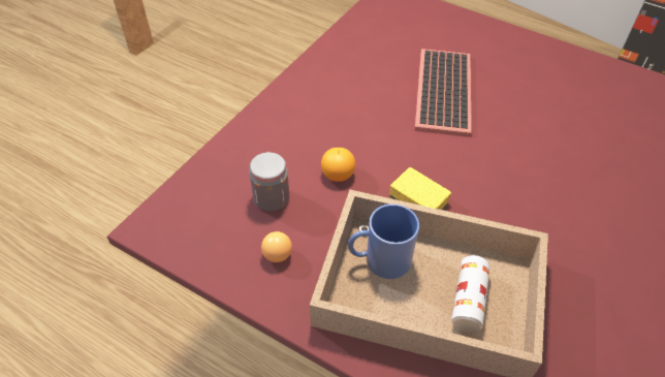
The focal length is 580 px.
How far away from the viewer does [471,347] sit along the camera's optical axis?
3.009ft

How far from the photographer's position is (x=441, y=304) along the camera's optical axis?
1.041 meters

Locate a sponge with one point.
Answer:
(419, 190)

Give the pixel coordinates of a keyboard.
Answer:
(444, 93)

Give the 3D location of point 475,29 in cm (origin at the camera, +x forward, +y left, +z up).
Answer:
(160.4, -40.1, 44.6)

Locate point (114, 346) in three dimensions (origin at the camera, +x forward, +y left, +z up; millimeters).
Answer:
(1808, 672, -487)

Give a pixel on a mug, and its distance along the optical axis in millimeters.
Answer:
[393,230], 1101 millimeters

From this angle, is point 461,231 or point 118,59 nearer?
point 461,231

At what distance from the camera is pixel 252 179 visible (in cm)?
112.3

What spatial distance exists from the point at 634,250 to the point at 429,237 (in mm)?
408

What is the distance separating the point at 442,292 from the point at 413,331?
5.95 inches

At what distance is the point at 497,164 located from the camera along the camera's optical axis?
127.0 cm

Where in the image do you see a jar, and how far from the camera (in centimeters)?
[270, 181], 110.8 centimeters

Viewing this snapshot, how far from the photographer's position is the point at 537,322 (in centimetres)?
93.9

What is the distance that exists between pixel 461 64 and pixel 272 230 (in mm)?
687

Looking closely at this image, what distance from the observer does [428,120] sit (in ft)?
4.397

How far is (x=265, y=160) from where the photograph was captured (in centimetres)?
113.0

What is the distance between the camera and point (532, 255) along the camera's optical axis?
1.091 m

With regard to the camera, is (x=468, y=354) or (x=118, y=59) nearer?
(x=468, y=354)

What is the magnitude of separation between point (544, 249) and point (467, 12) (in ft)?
2.883

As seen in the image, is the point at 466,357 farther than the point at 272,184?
No
